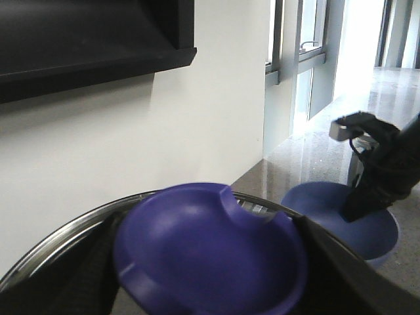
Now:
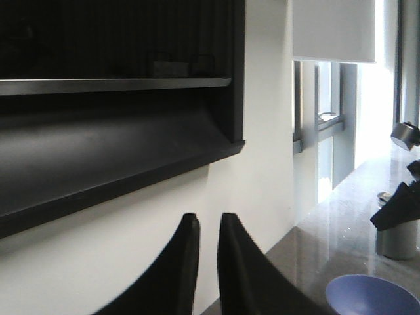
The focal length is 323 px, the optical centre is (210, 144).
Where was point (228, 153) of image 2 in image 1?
[175, 64]
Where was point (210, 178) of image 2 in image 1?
[155, 98]
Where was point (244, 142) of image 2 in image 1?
[195, 50]
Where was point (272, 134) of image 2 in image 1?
[240, 51]
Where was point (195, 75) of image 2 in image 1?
out of view
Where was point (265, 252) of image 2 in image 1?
[228, 186]
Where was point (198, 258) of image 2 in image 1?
on the gripper
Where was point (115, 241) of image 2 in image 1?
[8, 174]
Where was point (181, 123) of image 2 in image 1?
[98, 11]
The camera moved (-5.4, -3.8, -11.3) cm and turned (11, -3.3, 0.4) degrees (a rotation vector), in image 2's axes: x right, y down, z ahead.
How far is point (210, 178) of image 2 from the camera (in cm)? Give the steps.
In image 1: (155, 98)
Lens distortion: small
Without the rotation = (155, 98) rotated by (-11, 3.3, -0.4) degrees = (174, 161)
Shift in x = 174 − 210 = -36 px
Pixels from centre = 174 − 210 = -36 px
Depth = (focal length × move right − pixels from centre × move ahead) / shift = (323 × (-5.4) − (-36) × (-11.3)) / (-36) = (-1744.2 − 406.8) / (-36) = -2151 / (-36) = 59.8 cm
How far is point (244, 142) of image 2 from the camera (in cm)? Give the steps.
In image 1: (195, 50)
Lens distortion: small
Without the rotation = (195, 50) rotated by (-11, 3.3, -0.4) degrees = (213, 115)
Shift in x = 213 − 244 = -31 px
Pixels from centre = 213 − 210 = 3 px
Depth = (focal length × move right − pixels from centre × move ahead) / shift = (323 × (-5.4) − 3 × (-11.3)) / (-31) = (-1744.2 − (-33.9)) / (-31) = -1710.3 / (-31) = 55.2 cm
